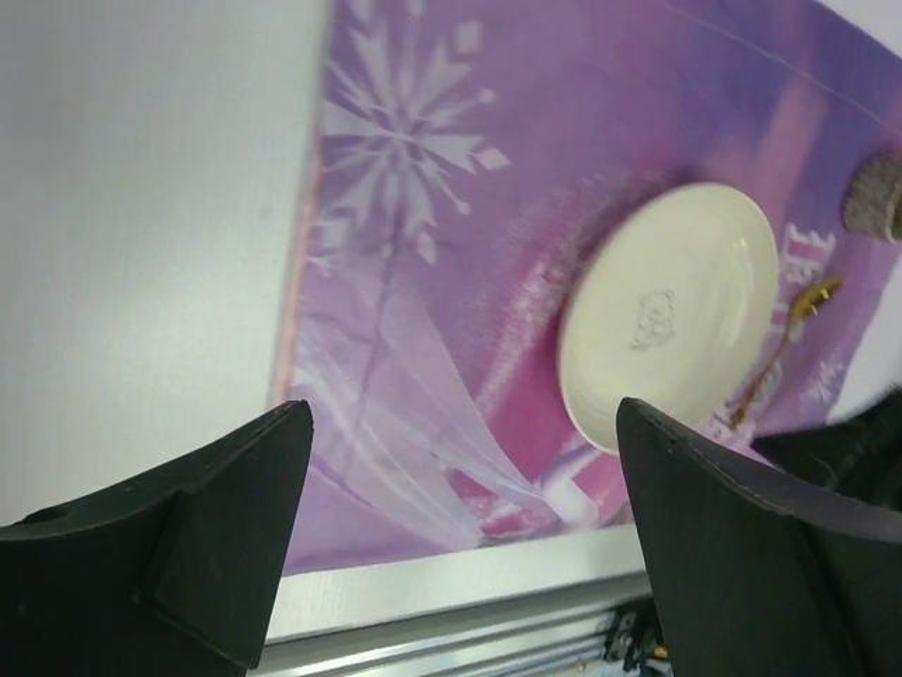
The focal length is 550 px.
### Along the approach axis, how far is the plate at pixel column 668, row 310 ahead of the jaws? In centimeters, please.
19.6 centimeters

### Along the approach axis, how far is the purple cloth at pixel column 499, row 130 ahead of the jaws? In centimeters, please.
19.3 centimeters

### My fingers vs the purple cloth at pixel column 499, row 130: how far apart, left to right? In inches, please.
0.8 inches to the right

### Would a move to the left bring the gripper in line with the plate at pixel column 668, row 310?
No

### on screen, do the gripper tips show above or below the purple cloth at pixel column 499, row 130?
Below

